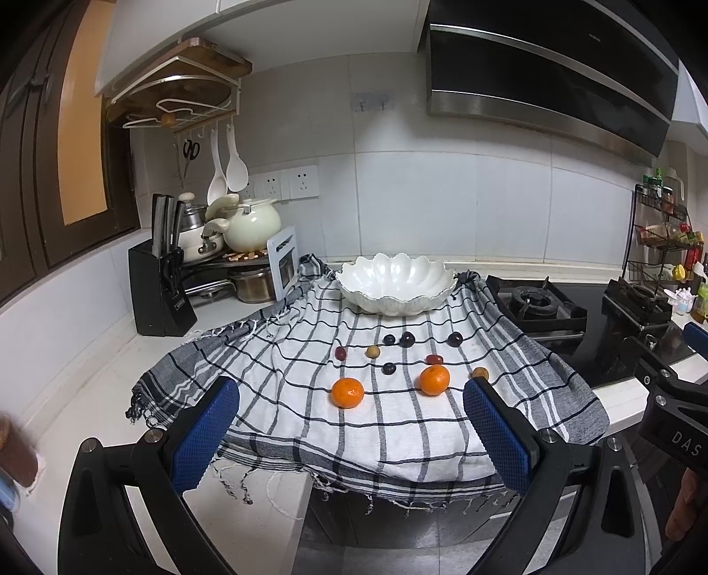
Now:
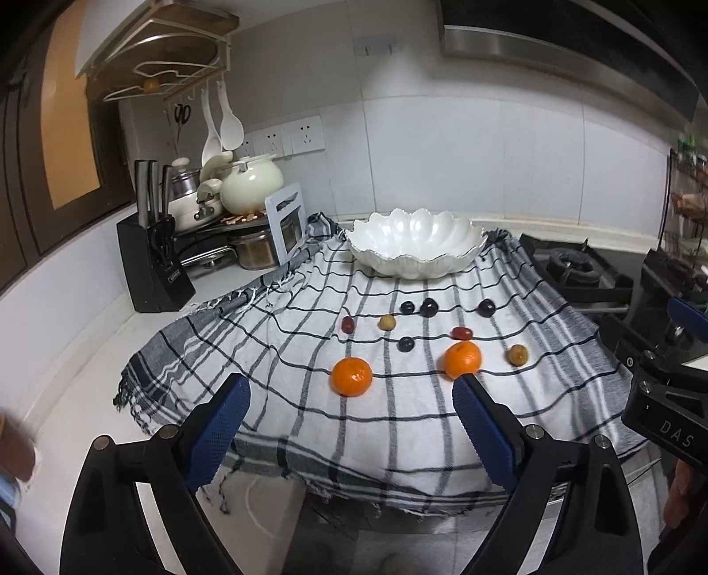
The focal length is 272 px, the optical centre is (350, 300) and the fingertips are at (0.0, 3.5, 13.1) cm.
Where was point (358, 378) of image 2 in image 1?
[354, 393]
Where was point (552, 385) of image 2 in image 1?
[508, 397]
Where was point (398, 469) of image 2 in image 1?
[387, 461]
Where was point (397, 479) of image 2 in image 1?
[387, 469]
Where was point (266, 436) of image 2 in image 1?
[283, 438]
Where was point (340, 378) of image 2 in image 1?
[339, 394]
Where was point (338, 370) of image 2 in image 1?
[337, 387]
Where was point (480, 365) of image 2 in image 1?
[449, 383]
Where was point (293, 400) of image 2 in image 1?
[300, 412]
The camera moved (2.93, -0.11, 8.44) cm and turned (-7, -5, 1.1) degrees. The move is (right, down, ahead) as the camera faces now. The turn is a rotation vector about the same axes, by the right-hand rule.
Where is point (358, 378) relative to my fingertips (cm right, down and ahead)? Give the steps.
Same point in image 1: (354, 393)
Lens distortion: too large to triangulate
Depth by eye ≈ 28.2 cm
Right of the camera ≈ 0.9 cm
Down from the camera ≈ 8.3 cm
Offset = (right, down, depth) − fingertips = (0.9, 8.3, 28.2) − (0.0, 3.5, 13.1) = (0.9, 4.8, 15.1) cm
Between the fingers? no
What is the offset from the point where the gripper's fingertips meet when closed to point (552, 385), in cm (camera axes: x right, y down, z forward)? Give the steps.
Same point in image 1: (508, 397)
Lens distortion: large, but it has little effect on this depth
With the camera's turn undone = (508, 397) rotated by (7, 5, -1.1) degrees = (537, 362)
Shift in y = 362 − 385 = -23 px
Pixels from centre = 362 − 300 = 62 px
Depth = (focal length × move down − pixels from centre × move ahead) ÷ shift = (272 × (-0.11) − 62 × 8.44) ÷ (-23) = (-29.92 − 523.28) ÷ (-23) = -553.2 ÷ (-23) = 24.1 cm
Right of the camera ≈ 23.4 cm
Down from the camera ≈ 9.8 cm
Offset = (right, down, depth) − fingertips = (23.4, 9.8, 24.1) − (0.0, 3.5, 13.1) = (23.4, 6.3, 11.0) cm
Between the fingers? no
